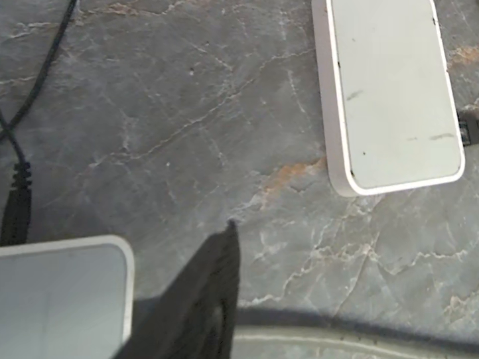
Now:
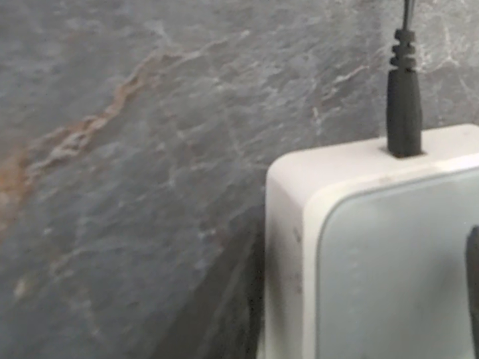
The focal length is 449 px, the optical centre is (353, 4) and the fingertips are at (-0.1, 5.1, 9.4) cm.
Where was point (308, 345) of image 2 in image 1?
[331, 28]
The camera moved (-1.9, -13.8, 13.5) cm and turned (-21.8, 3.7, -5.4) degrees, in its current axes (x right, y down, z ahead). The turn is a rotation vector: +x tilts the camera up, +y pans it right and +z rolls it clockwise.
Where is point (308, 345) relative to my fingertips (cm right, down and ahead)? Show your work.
Match in image 1: (331, 28)
Lens distortion: small
Corrected for the turn = (331, 28) rotated by (21.8, -3.7, 5.4) degrees = (306, -152)
Parallax in y = -152 - 345 = -497 px
Pixels from centre = -152 - 4 = -156 px
Depth = (focal length * move down - pixels from centre * move ahead) / parallax = (449 * (-13.8) - (-156) * 13.5) / (-497) = (-6196.2 - (-2106)) / (-497) = -4090.2 / (-497) = 8.2 cm
Right of the camera ~ -0.8 cm
Down from the camera ~ 5.9 cm
From the fingertips = (right, down, depth) - fingertips = (-0.8, 5.9, 8.2) - (-0.1, 5.1, 9.4) = (-0.7, 0.8, -1.2) cm
Between the fingers? yes
